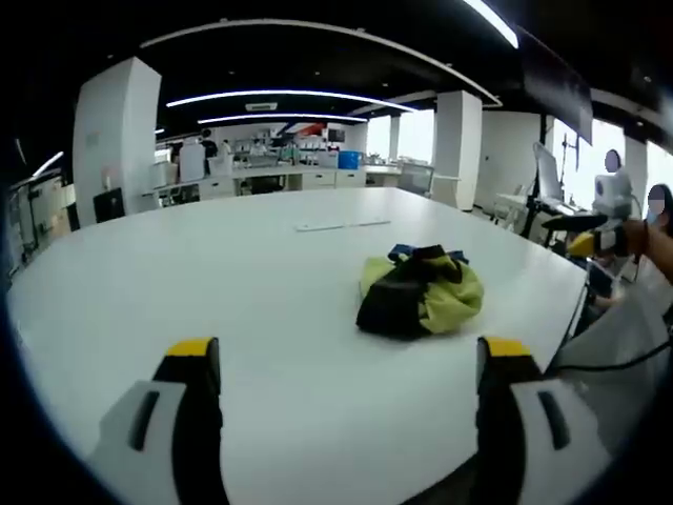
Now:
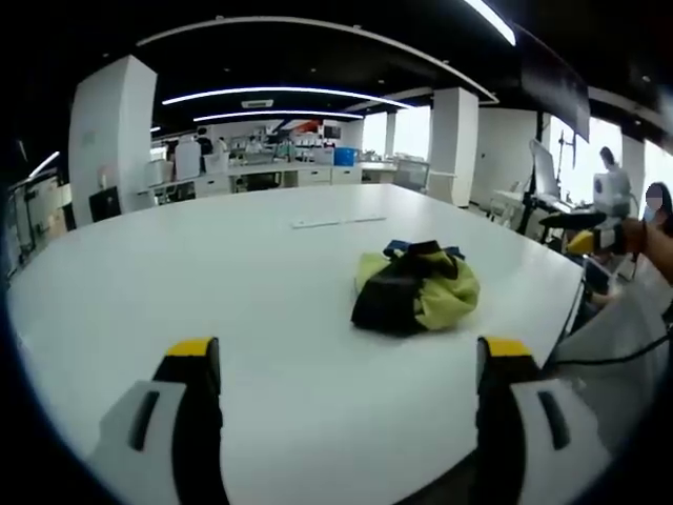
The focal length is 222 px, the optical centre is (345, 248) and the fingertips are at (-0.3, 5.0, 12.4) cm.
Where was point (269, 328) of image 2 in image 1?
[273, 331]
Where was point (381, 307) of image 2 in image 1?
[385, 311]
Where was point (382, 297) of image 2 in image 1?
[386, 300]
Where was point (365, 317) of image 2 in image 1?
[369, 320]
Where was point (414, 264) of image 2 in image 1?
[419, 268]
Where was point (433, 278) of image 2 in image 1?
[438, 282]
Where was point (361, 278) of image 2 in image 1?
[365, 282]
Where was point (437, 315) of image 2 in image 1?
[441, 318]
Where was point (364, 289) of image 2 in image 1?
[369, 294]
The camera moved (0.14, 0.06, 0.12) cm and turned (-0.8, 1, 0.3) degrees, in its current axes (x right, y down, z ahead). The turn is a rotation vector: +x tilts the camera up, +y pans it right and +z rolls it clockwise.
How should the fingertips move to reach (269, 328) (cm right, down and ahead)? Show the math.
Match in image 1: (273, 331)
Lens distortion: small
With the camera's turn undone = (273, 331) rotated by (0.8, -1, -0.3) degrees = (270, 328)
Disparity in x = 270 - 269 = 1 px, too small to triangulate
Estimated depth: about 25.3 cm
Right of the camera: about -9.4 cm
Down from the camera: about 10.0 cm
Offset = (right, down, depth) - fingertips = (-9.4, 10.0, 25.3) - (-0.3, 5.0, 12.4) = (-9.1, 5.0, 12.9) cm
Would the fingertips close on that exact spot? no
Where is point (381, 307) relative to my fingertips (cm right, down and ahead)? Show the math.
Match in image 1: (385, 311)
Lens distortion: small
With the camera's turn undone = (385, 311) rotated by (0.8, -1, -0.3) degrees = (381, 307)
Disparity in x = 381 - 381 = 0 px, too small to triangulate
Estimated depth: about 26.0 cm
Right of the camera: about 4.4 cm
Down from the camera: about 7.1 cm
Offset = (right, down, depth) - fingertips = (4.4, 7.1, 26.0) - (-0.3, 5.0, 12.4) = (4.7, 2.1, 13.6) cm
Would the fingertips close on that exact spot? no
